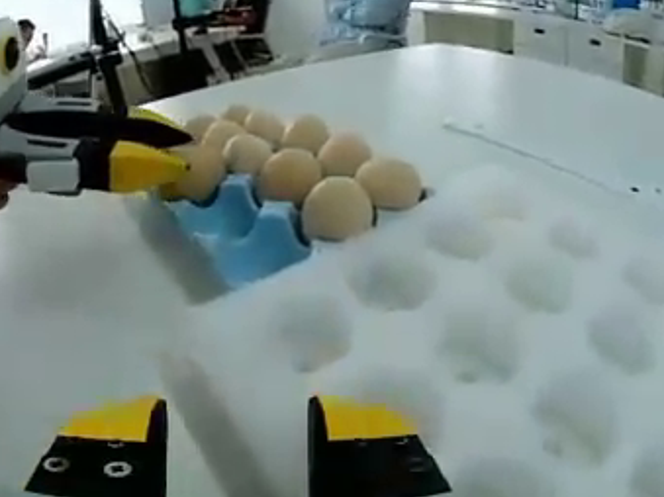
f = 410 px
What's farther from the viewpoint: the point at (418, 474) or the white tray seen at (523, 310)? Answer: white tray seen at (523, 310)
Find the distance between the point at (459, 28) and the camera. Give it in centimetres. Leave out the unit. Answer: 279.7
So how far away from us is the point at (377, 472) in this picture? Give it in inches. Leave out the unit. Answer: 3.0
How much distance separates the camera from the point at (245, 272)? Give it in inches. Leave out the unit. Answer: 8.3
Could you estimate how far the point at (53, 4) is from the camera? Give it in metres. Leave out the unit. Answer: 0.696
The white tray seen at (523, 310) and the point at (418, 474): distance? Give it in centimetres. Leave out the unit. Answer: 12.3
